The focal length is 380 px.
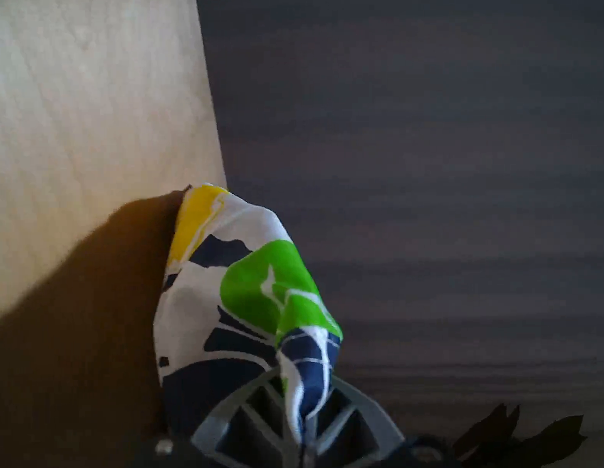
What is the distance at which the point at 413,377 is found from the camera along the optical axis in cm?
112.8

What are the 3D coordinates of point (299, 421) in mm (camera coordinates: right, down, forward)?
(-1, 45, 87)

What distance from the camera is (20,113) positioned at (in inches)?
5.73

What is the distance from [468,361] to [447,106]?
74.1 centimetres

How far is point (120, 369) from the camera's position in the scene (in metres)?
0.207

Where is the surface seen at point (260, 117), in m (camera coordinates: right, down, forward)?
(-0.093, -0.261, 0.840)

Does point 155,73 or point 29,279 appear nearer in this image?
point 29,279

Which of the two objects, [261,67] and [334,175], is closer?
[261,67]

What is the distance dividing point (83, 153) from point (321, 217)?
753 millimetres

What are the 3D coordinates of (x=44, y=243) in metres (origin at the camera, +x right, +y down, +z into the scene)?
(-0.115, 0.003, 0.158)

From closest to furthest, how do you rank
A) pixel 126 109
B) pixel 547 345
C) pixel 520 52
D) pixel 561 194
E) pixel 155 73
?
pixel 126 109 < pixel 155 73 < pixel 520 52 < pixel 561 194 < pixel 547 345

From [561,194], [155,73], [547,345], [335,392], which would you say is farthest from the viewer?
[547,345]

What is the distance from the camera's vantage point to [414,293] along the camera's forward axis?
39.02 inches

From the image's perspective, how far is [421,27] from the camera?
0.734m

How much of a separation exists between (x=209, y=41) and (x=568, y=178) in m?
0.859

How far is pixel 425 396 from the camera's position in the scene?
116.1 cm

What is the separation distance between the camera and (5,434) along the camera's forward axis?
12.5 centimetres

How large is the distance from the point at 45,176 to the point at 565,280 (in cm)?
113.4

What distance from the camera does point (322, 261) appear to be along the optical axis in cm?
97.5

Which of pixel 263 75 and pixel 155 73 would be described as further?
pixel 263 75

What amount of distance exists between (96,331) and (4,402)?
0.064m

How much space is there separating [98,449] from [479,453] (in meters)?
1.133

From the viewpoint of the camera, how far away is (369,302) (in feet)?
3.346
